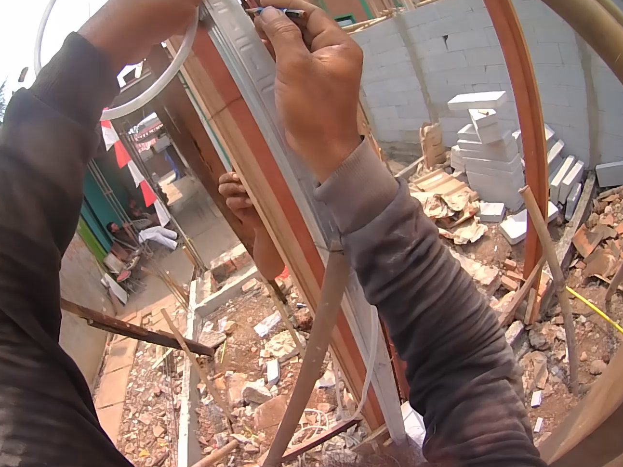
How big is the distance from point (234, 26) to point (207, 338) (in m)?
2.655

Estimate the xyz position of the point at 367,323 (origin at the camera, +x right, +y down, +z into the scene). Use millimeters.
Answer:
(83, 127, 409)

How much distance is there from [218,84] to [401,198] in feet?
0.854

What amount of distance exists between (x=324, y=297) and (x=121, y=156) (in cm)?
403.8

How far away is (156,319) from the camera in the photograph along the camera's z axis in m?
3.715

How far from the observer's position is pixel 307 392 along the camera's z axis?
0.413 metres

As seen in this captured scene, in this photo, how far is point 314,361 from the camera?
387 millimetres

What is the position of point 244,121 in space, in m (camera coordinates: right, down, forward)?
(-0.081, -0.143, 0.352)

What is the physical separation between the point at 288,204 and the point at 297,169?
12.4 centimetres

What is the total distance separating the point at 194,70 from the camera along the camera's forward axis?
12.45 inches

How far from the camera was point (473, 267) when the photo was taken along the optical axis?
2.165 meters

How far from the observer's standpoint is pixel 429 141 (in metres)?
3.183

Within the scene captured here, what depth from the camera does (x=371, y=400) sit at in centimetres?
52.5

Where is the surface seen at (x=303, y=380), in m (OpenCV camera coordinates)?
(-0.004, 0.214, 0.396)

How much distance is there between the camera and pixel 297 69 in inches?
7.46

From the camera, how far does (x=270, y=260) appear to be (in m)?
0.678

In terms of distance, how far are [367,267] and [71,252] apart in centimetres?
493.0

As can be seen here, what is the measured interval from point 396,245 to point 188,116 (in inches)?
23.79
